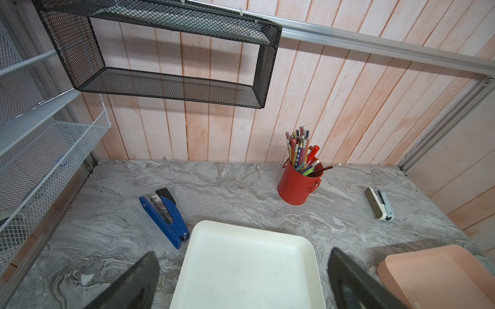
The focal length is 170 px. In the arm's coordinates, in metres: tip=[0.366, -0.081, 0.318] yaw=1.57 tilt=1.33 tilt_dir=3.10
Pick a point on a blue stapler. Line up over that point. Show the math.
Blue stapler: at (164, 216)
Going straight down, the gripper lands: below the picture
Offset right in the picture ≈ -0.143 m
Offset up in the picture ≈ 0.183 m
Picture right, in the arm's axes = (cos(yaw), sin(yaw)) = (cos(1.57), sin(1.57)) = (0.001, 1.000)
Picture up, in the arm's axes = (-sin(yaw), cos(yaw)) = (-1.000, 0.001)
Move = offset right × picture right + offset up × picture up = -0.143 × (0.001, 1.000) + 0.183 × (-1.000, 0.001) = (-0.183, -0.143) m
New position = tip + move = (0.366, -0.081) + (-0.183, -0.143) = (0.183, -0.224) m
Length of the move = √((-0.183)² + (-0.143)²) = 0.232 m
Lined up before the move (within 0.02 m)? 0.232 ≥ 0.02, so no
